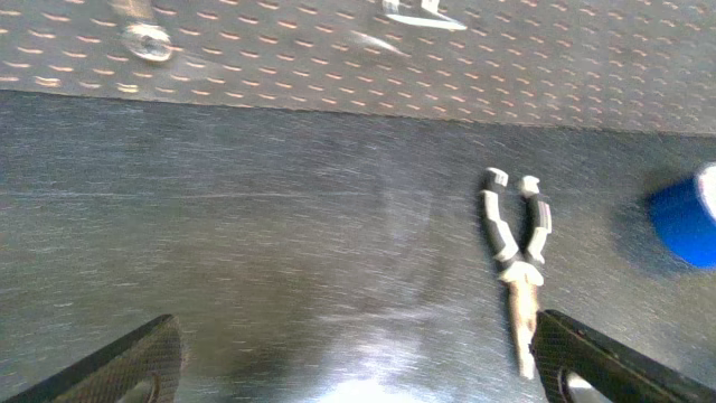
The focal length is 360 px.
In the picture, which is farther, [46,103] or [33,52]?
[46,103]

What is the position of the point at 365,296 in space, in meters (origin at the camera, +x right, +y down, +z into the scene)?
(0.011, 0.069, 0.267)

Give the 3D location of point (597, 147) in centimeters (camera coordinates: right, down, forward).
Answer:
(26.6, -5.9, 38.7)

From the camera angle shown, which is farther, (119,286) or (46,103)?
(46,103)

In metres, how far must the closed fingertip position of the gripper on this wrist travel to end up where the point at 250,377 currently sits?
0.165

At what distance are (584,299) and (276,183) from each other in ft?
0.906

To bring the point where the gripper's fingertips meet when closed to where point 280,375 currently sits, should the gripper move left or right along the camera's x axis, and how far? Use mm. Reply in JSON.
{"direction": "left", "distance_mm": 46}

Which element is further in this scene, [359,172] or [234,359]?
[359,172]

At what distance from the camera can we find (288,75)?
28.7 cm

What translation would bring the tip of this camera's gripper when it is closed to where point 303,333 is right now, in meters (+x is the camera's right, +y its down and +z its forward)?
(-0.032, 0.053, 0.151)

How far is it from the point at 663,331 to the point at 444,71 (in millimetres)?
294

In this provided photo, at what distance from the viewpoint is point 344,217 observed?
28.8 centimetres

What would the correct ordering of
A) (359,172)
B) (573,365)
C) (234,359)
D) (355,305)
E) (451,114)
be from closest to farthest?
(573,365) < (234,359) < (355,305) < (359,172) < (451,114)

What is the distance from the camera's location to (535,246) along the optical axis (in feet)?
1.006

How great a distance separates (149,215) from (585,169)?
0.403 m

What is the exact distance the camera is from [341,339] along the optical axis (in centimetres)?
25.1

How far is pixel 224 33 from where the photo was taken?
0.250 meters

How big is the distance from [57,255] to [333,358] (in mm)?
192

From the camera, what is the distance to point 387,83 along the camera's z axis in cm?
30.6

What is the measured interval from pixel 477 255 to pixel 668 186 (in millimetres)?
260

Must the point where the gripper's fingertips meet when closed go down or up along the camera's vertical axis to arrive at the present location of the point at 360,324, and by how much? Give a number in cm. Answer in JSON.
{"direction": "down", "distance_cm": 5.1}

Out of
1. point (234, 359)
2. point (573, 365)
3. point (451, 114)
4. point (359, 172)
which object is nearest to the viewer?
point (573, 365)

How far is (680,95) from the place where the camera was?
0.359 m

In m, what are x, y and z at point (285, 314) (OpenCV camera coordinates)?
(-0.044, 0.077, 0.249)

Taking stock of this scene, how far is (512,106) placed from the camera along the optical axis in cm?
35.1

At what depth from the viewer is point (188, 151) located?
0.919ft

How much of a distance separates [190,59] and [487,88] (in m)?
0.249
